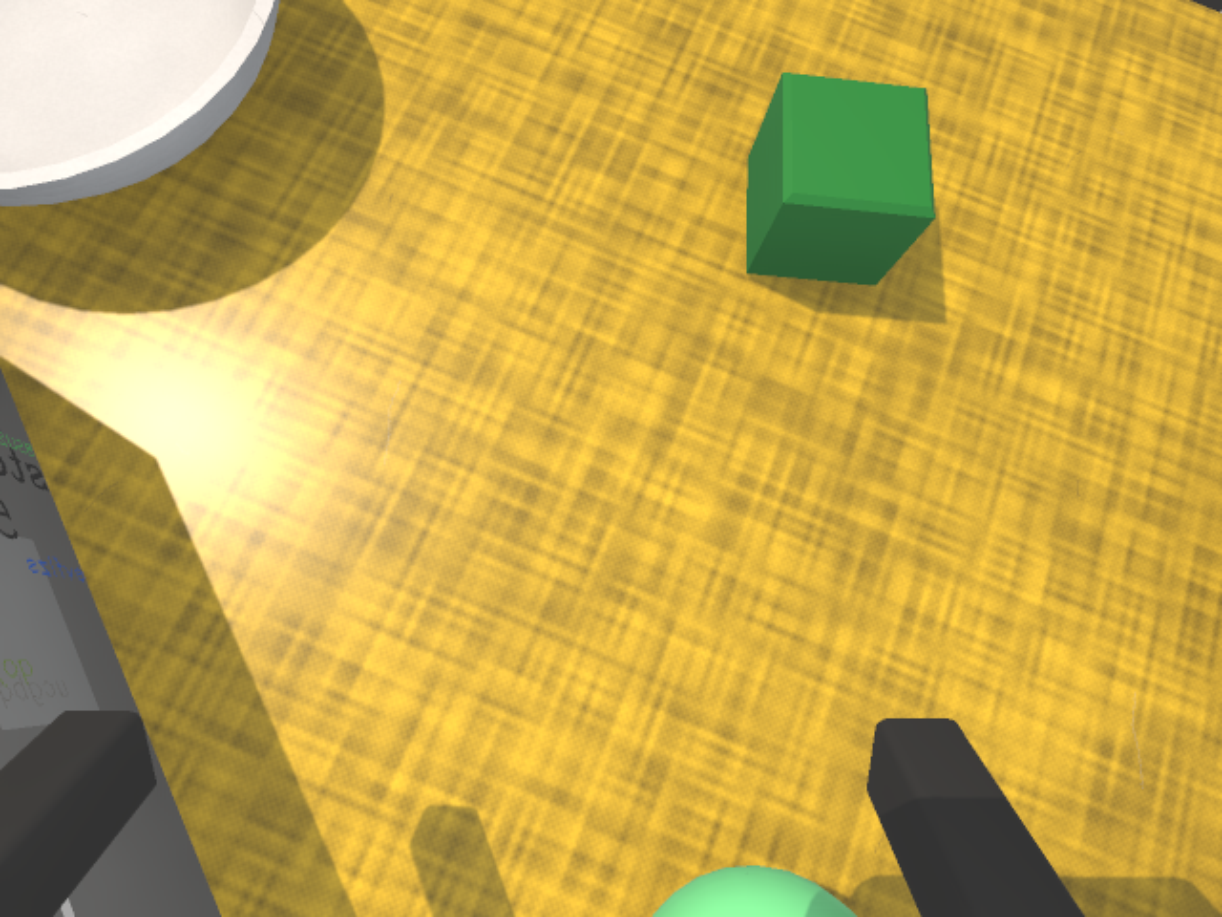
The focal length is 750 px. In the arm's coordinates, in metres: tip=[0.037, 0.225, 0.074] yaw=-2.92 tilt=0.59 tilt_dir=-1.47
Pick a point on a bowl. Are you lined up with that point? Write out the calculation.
Bowl: at (117, 88)
Going straight down, the gripper lands at: (525, 711)
Error right in the picture ≈ -0.087 m
Error up in the picture ≈ 0.119 m
Picture right, in the arm's axes = (cos(yaw), sin(yaw)) = (cos(-2.92), sin(-2.92)) = (-0.976, -0.220)
Picture up, in the arm's axes = (-sin(yaw), cos(yaw)) = (0.220, -0.976)
Move = error right * picture right + error up * picture up = -0.087 * (-0.976, -0.220) + 0.119 * (0.220, -0.976) = (0.111, -0.097) m
Goal = tip + move = (0.037, 0.225) + (0.111, -0.097) = (0.148, 0.128) m
Length of the move = sqrt(0.111^2 + (-0.097)^2) = 0.147 m
Lined up (within 0.02 m)? 0.147 >= 0.02, so no
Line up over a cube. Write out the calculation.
Cube: at (839, 180)
Going straight down, the gripper lands at: (525, 711)
Error right in the picture ≈ 0.051 m
Error up in the picture ≈ 0.091 m
Picture right, in the arm's axes = (cos(yaw), sin(yaw)) = (cos(-2.92), sin(-2.92)) = (-0.976, -0.220)
Picture up, in the arm's axes = (-sin(yaw), cos(yaw)) = (0.220, -0.976)
Move = error right * picture right + error up * picture up = 0.051 * (-0.976, -0.220) + 0.091 * (0.220, -0.976) = (-0.030, -0.100) m
Goal = tip + move = (0.037, 0.225) + (-0.030, -0.100) = (0.007, 0.125) m
Length of the move = sqrt((-0.030)^2 + (-0.100)^2) = 0.104 m
Already lined up (within 0.02 m)? 0.104 >= 0.02, so no
